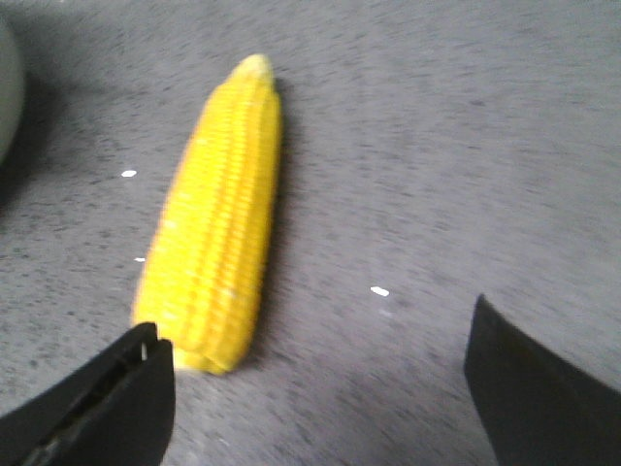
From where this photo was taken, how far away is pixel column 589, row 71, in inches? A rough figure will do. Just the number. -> 12
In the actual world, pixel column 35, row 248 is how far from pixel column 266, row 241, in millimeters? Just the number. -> 137
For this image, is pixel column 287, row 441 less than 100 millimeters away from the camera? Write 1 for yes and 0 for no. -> 0
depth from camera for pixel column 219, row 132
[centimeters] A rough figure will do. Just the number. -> 25
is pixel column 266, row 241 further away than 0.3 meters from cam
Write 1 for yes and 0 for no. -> 0
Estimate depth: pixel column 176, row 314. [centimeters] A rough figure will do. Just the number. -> 20
